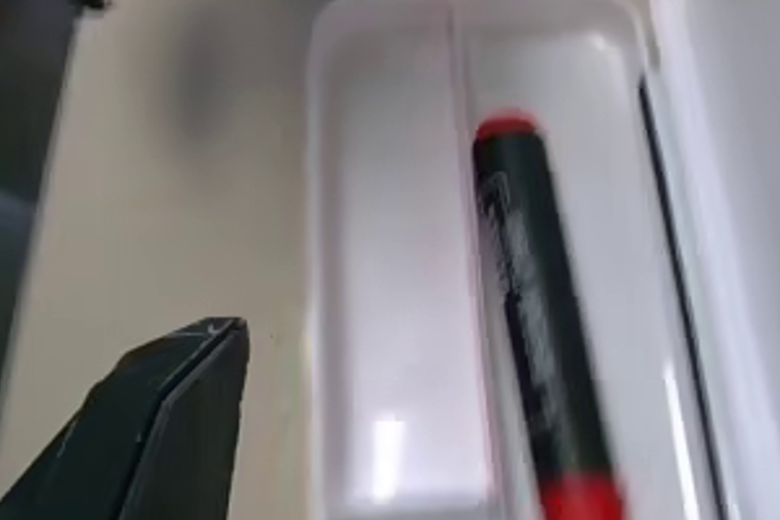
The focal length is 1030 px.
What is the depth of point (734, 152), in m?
0.230
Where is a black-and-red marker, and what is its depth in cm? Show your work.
Position in the image: (578, 492)
Opposite edges: (521, 387), (592, 372)
Apparent span = sqrt((592 - 521)^2 + (387 - 372)^2) = 73 px
Real span: about 1.5 cm
Distance from the camera = focal length * real span / apparent span = 1030 * 1.5 / 73 = 21.2 cm
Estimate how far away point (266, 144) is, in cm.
26.1
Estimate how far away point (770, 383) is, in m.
0.211
